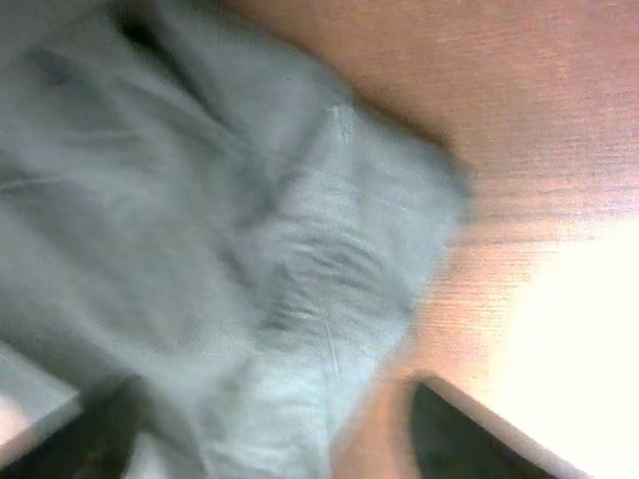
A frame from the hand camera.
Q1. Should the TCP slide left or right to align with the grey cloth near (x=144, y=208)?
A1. left

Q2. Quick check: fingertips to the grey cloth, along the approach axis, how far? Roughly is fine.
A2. 0.15 m

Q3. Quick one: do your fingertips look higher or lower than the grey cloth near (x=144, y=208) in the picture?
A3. lower

